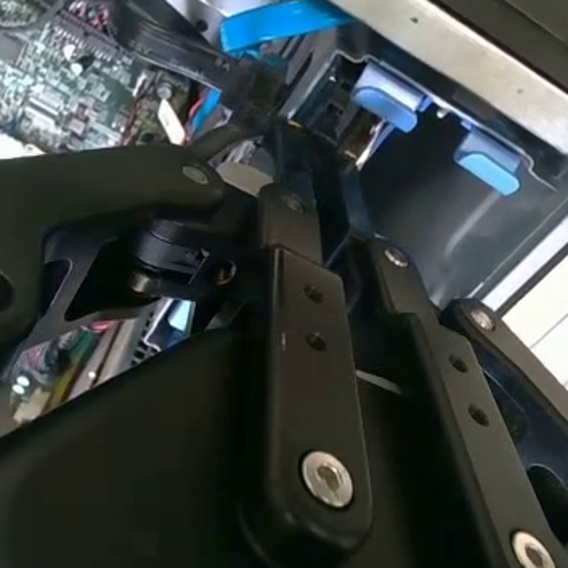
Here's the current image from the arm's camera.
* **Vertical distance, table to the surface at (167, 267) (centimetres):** 21
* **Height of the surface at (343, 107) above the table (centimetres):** 14
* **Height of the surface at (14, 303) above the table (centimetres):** 24
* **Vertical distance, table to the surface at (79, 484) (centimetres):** 26
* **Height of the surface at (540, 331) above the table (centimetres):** 0
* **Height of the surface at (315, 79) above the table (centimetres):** 15
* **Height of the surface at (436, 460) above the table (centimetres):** 24
